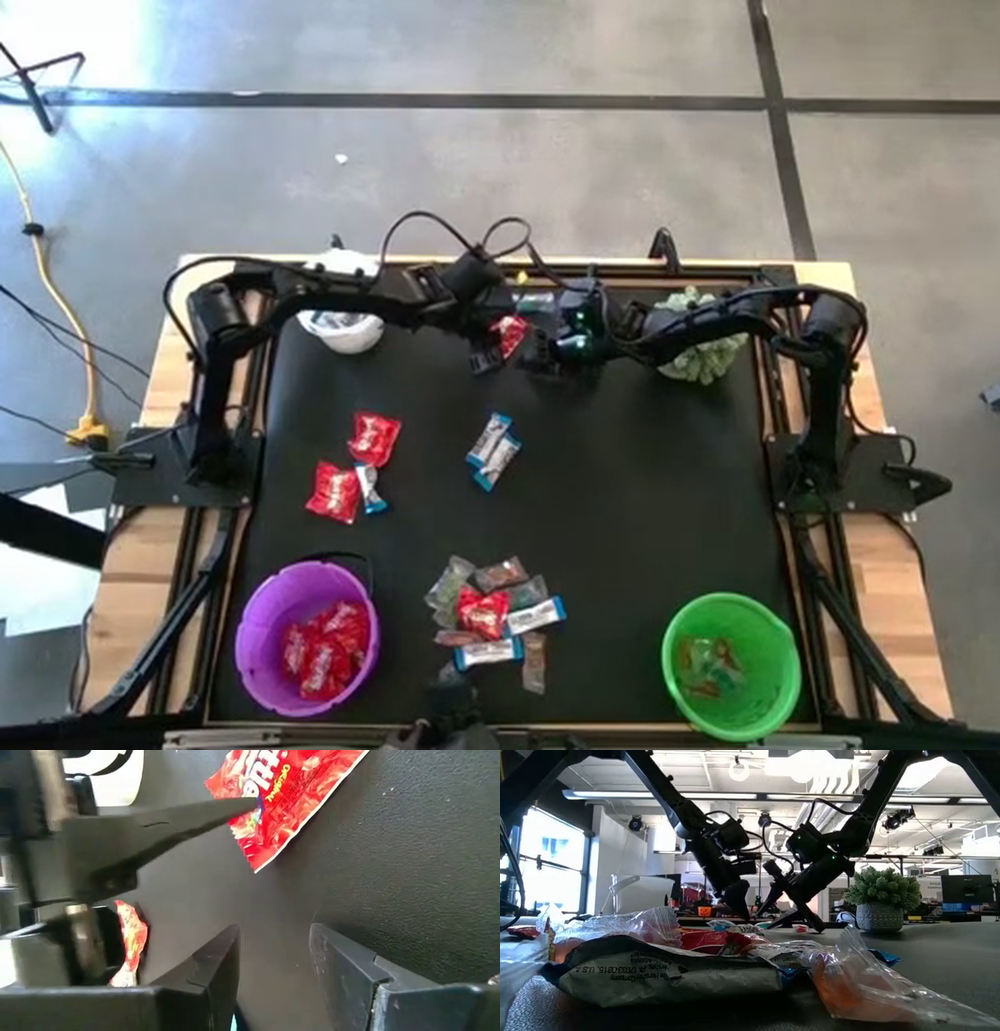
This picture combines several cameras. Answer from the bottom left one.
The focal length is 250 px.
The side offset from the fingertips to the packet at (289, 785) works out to 0.005 metres right.
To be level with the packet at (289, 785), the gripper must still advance 0.028 metres.
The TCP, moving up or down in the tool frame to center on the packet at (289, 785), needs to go 0.060 metres up.
